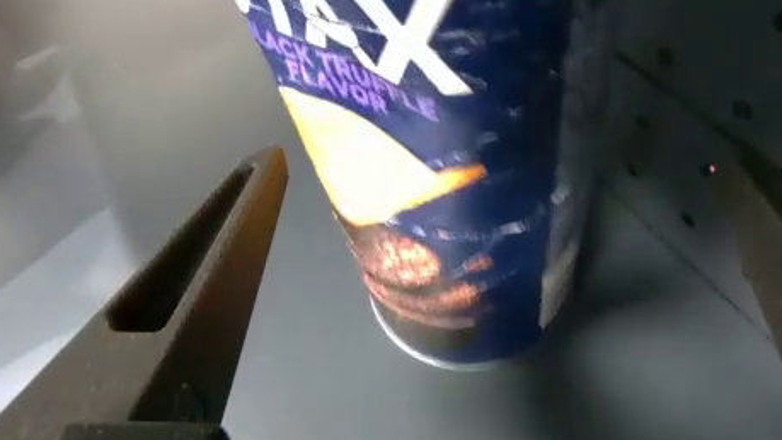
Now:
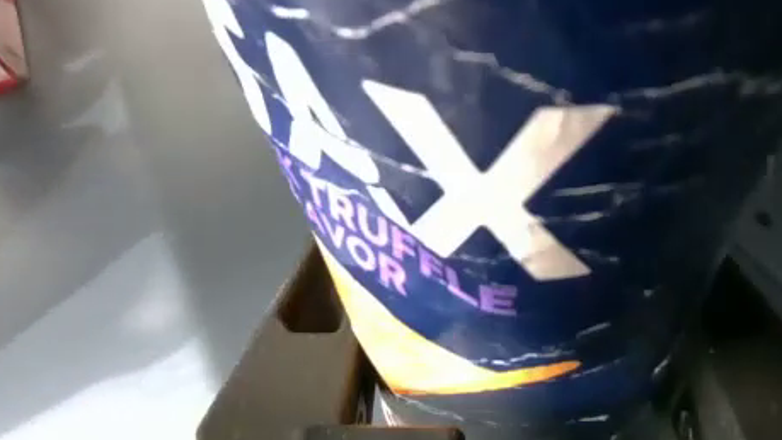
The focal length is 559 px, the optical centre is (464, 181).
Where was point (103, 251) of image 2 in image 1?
[55, 228]
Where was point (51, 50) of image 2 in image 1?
[5, 49]
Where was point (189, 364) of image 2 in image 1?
hidden
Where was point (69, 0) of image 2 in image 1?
[21, 3]
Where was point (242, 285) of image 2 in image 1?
hidden
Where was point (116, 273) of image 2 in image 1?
[67, 246]
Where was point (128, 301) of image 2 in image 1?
[78, 269]
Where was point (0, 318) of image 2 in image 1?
out of view
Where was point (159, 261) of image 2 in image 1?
[106, 234]
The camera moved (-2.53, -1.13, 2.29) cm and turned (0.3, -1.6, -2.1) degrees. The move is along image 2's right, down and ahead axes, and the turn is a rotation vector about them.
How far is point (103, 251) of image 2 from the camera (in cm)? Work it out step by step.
In image 1: (55, 228)
Lens distortion: small
With the camera's turn undone = (55, 228) rotated by (-0.3, 1.6, 2.1) degrees = (77, 216)
Parallax in y = 216 - 251 = -35 px
Pixels from centre = 216 - 181 = 35 px
Depth = (focal length * move down - pixels from centre * move ahead) / parallax = (559 * (-1.13) - 35 * 2.29) / (-35) = (-631.67 - 80.15) / (-35) = -711.82 / (-35) = 20.3 cm
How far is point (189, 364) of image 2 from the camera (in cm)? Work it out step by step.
In image 1: hidden, so can't triangulate
Estimated depth: about 16.7 cm
